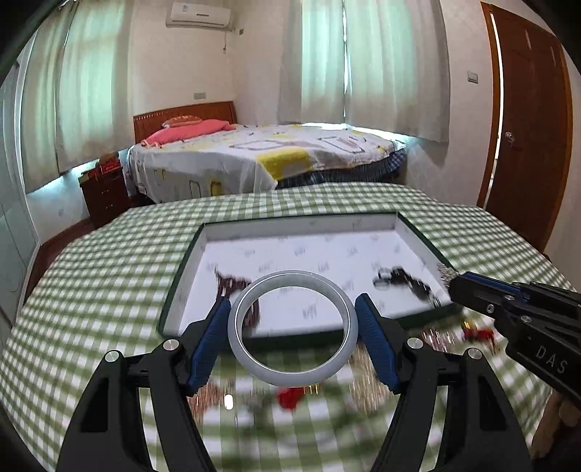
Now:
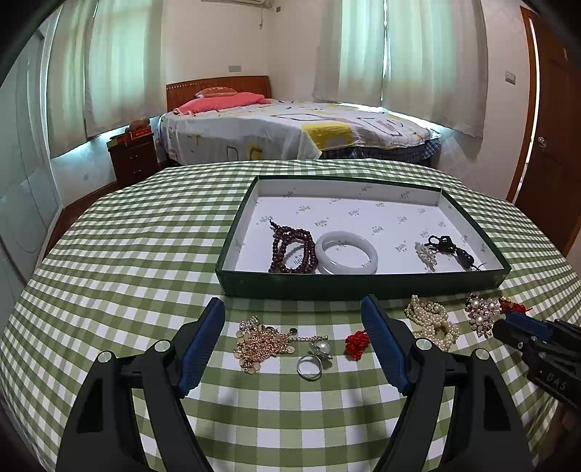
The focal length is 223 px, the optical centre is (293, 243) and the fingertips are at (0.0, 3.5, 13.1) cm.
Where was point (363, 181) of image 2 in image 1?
[309, 216]
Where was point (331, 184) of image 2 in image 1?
[276, 224]
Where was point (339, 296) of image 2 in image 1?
[279, 346]
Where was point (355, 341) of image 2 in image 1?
[287, 395]
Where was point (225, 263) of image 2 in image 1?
[167, 322]
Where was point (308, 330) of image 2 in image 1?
[245, 383]
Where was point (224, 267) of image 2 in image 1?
[167, 325]
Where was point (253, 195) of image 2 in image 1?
[200, 243]
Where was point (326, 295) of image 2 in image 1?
[265, 346]
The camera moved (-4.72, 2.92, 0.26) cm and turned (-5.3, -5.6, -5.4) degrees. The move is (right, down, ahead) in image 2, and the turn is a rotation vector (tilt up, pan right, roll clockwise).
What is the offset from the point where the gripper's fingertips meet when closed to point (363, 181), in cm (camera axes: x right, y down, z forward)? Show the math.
In image 1: (309, 216)
Lens distortion: too large to triangulate
Estimated depth: about 33.5 cm
Right of the camera: about 11.2 cm
Down from the camera: about -9.9 cm
Offset = (right, down, depth) - fingertips = (11.2, -9.9, 33.5) - (0.0, 3.5, 13.1) = (11.2, -13.4, 20.4) cm
Between the fingers? no
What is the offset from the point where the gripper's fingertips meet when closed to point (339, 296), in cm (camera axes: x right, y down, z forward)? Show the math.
In image 1: (279, 346)
Lens distortion: too large to triangulate
Estimated depth: about 18.9 cm
Right of the camera: about 4.1 cm
Down from the camera: about 4.7 cm
Offset = (right, down, depth) - fingertips = (4.1, 4.7, 18.9) - (0.0, 3.5, 13.1) = (4.1, 1.2, 5.8) cm
Between the fingers? no
